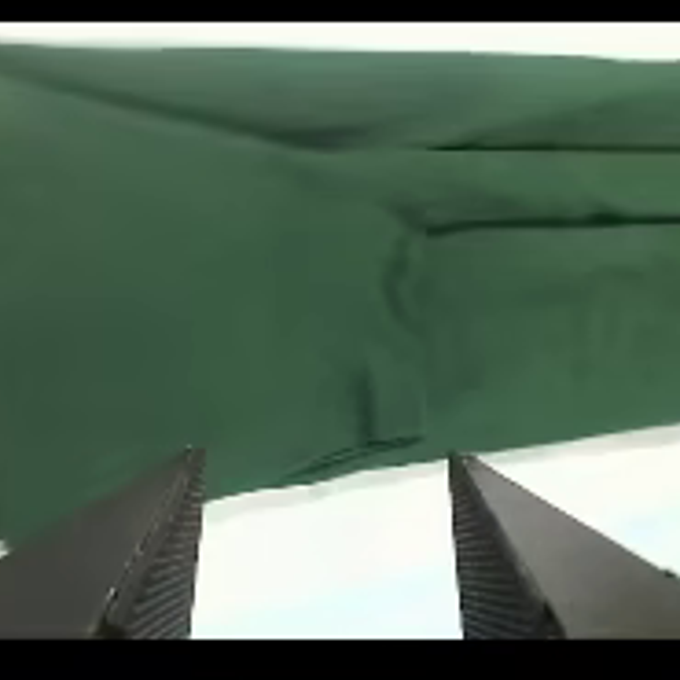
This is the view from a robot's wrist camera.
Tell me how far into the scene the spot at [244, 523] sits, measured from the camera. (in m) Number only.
0.354
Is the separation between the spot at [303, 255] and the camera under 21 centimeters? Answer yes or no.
No.
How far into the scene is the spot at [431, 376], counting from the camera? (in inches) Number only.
14.9
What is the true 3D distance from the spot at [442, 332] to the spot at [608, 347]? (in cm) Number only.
8.8
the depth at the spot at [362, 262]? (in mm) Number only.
367
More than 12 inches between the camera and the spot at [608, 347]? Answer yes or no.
Yes.
